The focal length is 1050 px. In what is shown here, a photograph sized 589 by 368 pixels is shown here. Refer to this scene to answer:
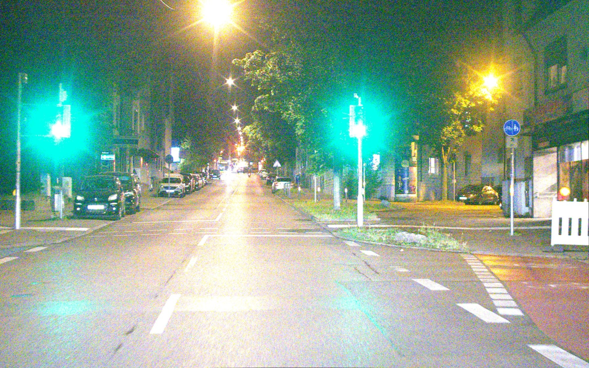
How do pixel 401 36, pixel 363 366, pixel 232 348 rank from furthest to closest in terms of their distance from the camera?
pixel 401 36
pixel 232 348
pixel 363 366

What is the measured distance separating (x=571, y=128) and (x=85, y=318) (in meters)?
24.2

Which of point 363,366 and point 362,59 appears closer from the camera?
point 363,366

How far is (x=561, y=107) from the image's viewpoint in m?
32.5

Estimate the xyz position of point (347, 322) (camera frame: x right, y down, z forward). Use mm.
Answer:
(576, 1477, 10972)

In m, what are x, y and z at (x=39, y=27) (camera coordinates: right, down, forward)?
(-10.64, -6.41, 44.25)

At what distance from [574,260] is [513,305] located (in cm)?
895

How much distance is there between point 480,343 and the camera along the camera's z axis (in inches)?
376

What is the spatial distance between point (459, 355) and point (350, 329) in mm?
1693

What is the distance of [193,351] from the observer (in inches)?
358

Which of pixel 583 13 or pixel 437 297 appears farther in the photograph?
pixel 583 13

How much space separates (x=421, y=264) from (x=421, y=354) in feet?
31.2

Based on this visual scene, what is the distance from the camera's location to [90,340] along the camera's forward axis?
9716 millimetres

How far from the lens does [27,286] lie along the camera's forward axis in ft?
48.9

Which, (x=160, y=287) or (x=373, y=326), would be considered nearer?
(x=373, y=326)

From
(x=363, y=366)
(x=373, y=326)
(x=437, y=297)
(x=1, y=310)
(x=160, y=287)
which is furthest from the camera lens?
(x=160, y=287)

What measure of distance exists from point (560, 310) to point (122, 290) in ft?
18.8

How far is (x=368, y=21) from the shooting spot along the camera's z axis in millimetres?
36428

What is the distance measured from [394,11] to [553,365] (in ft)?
96.2

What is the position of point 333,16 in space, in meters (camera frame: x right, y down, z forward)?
(1.55, -6.14, 39.64)

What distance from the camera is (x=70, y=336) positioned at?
10131 millimetres

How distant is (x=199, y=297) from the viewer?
13.1 metres

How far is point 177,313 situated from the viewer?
11561 mm
